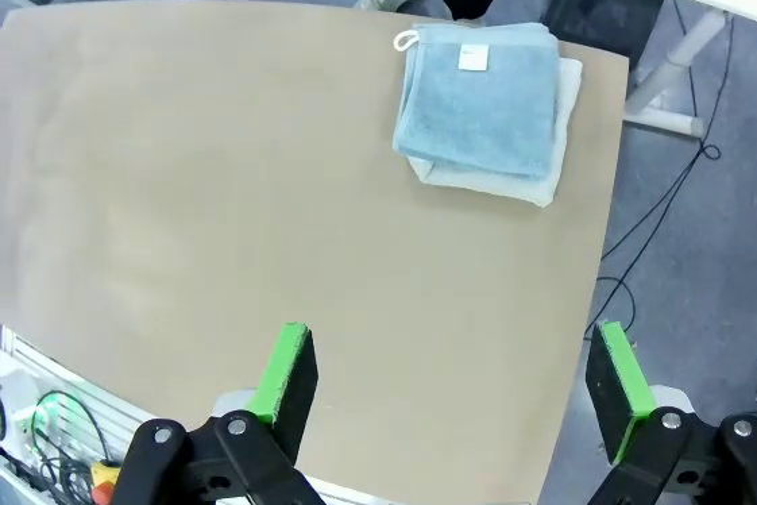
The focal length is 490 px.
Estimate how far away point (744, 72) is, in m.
1.42
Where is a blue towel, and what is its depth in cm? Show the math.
Location: (487, 120)
Edges: (403, 83), (554, 103)
Size in the image = sqrt((554 - 403)^2 + (103 - 83)^2) = 152 px
Real size: about 17.7 cm
Depth = focal length * real size / size in the image = 490 * 17.7 / 152 = 57.1 cm
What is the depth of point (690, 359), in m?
1.35
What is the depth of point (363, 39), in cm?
59.7
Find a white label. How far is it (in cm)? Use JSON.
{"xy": [475, 54], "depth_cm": 54.5}
